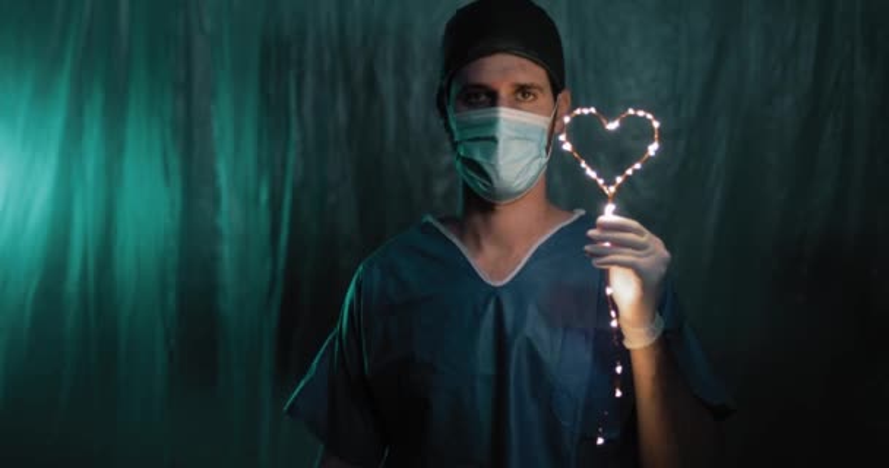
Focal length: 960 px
The heart shaped garland at (x=608, y=212) lies at a distance from the blue face mask at (x=500, y=151) of about 19 cm.
The point at (x=772, y=92) sits 174 cm from the camera.
In the comparison between the heart shaped garland at (x=608, y=212) and the point at (x=845, y=252), the closer to the camera is the heart shaped garland at (x=608, y=212).
In this image, the depth of the blue face mask is roughly 129 cm.
Weighing the v-neck collar against the point at (x=389, y=89) for camera distance, the nearer is the v-neck collar.
Seen from the camera, the latex glove lies at a depth of 116 cm.
